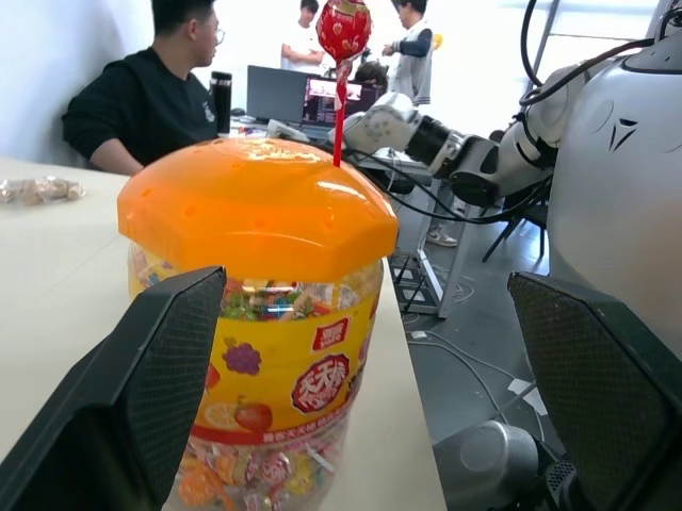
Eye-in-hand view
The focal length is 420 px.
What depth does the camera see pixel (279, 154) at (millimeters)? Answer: Approx. 191 mm.
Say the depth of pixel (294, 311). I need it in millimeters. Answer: Approx. 170 mm.
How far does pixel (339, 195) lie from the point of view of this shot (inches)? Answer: Approx. 7.0 in.
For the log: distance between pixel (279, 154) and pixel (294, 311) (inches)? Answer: Approx. 2.8 in.
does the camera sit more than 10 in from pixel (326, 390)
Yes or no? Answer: No.
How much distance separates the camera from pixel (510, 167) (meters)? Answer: Approx. 0.457 m.
